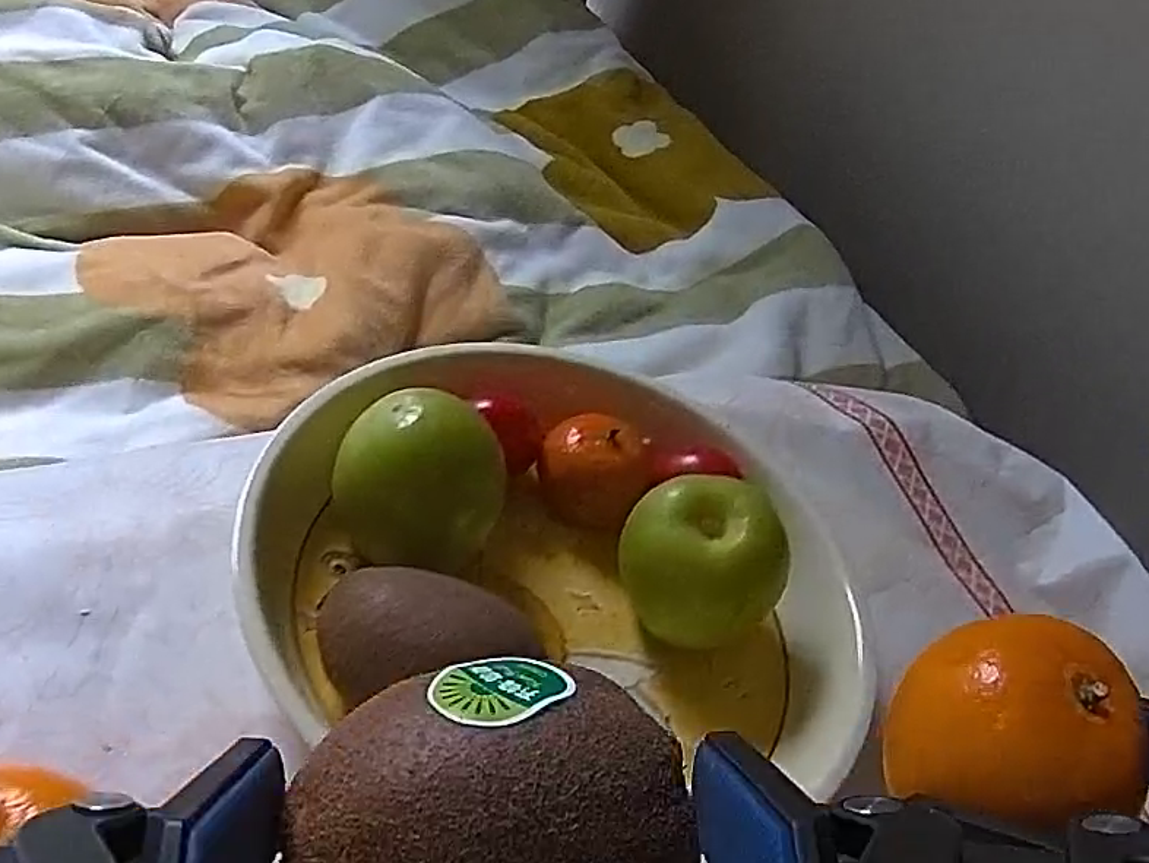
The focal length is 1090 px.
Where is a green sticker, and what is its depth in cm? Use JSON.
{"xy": [487, 688], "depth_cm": 14.7}
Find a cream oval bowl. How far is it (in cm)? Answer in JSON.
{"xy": [828, 661], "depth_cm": 33.9}
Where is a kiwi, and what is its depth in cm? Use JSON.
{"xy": [453, 853], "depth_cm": 13.1}
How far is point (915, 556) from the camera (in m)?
0.42
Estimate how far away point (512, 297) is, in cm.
75.1
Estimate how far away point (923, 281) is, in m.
1.02
